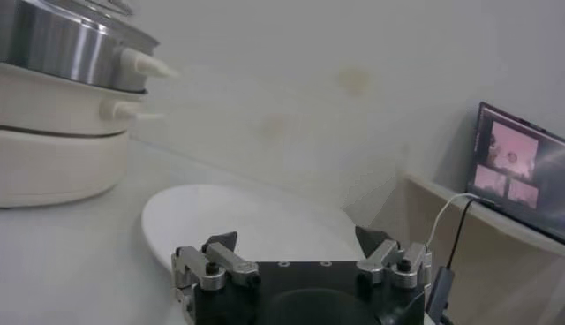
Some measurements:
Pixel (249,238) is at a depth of 43.3 cm.
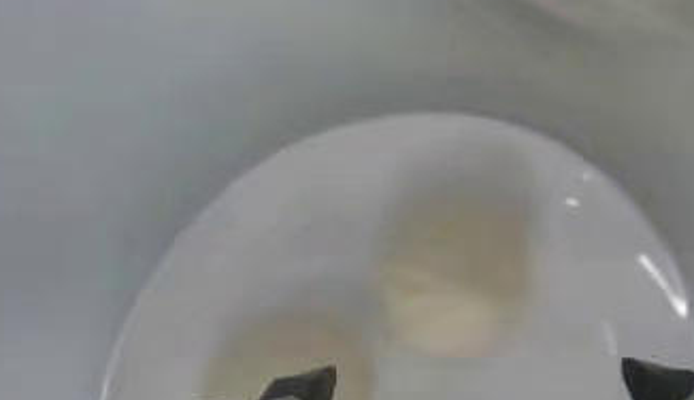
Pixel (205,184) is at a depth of 35.0 cm.
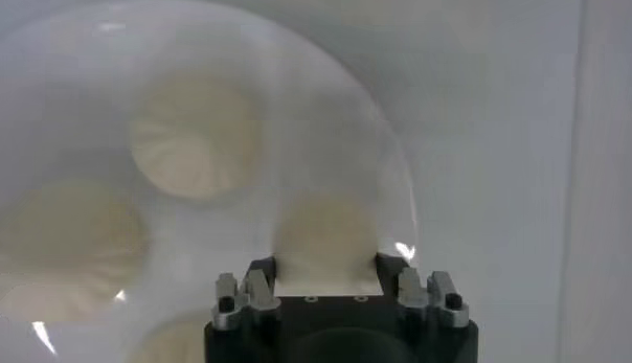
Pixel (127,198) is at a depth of 21.9 cm.
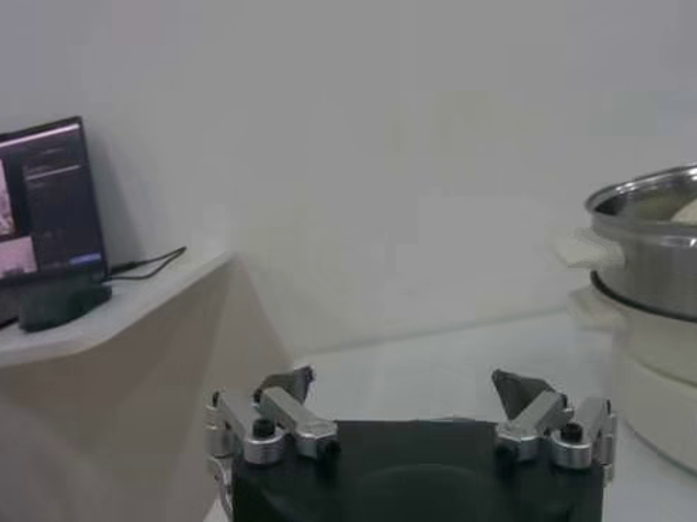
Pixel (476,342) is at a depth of 68.6 cm.
